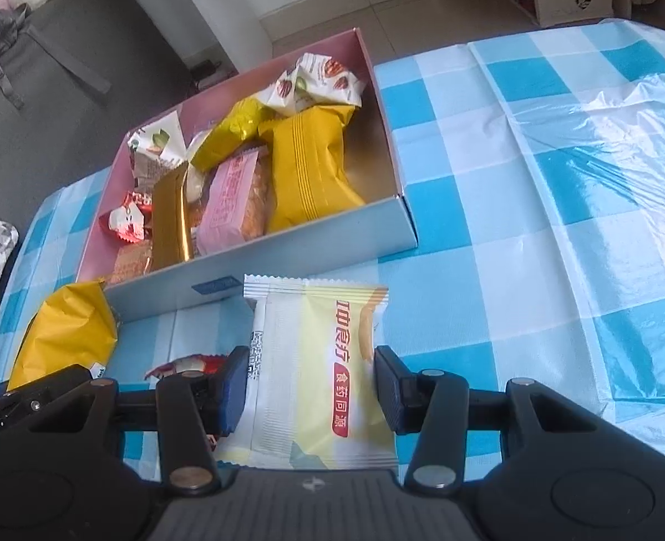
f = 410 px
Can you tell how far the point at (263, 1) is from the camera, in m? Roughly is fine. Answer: 1.02 m.
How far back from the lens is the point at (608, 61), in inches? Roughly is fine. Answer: 10 in.
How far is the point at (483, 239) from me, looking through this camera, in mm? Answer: 220 mm.
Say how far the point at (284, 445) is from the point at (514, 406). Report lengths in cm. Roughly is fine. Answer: 7 cm.
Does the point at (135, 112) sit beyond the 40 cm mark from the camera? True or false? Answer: True.
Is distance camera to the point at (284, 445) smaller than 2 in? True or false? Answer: False.
